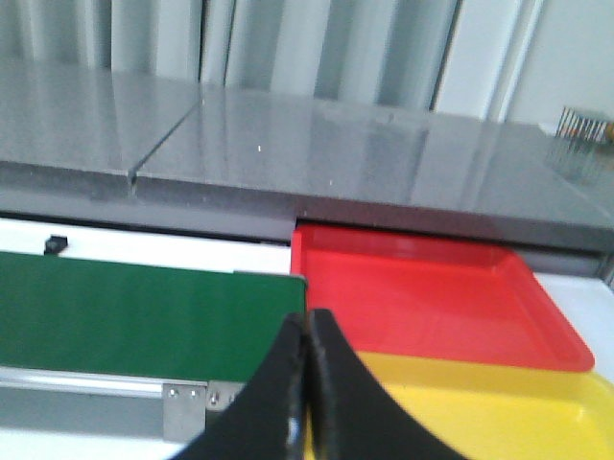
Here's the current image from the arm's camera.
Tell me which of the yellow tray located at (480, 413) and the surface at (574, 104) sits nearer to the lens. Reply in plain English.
The yellow tray located at (480, 413), it seems.
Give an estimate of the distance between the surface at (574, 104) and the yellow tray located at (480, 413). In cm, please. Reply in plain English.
I get 103.5 centimetres.
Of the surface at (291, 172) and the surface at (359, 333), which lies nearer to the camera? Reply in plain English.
The nearer one is the surface at (359, 333).
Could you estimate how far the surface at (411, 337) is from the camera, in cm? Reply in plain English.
53.7 centimetres, roughly.
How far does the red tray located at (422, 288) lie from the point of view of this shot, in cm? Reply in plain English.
Maybe 62.9 centimetres.
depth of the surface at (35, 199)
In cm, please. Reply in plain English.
The surface at (35, 199) sits about 64.3 centimetres away.
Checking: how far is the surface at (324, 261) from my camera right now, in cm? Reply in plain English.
Approximately 65.8 centimetres.
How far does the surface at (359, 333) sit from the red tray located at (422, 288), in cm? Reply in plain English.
Around 14.0 centimetres.
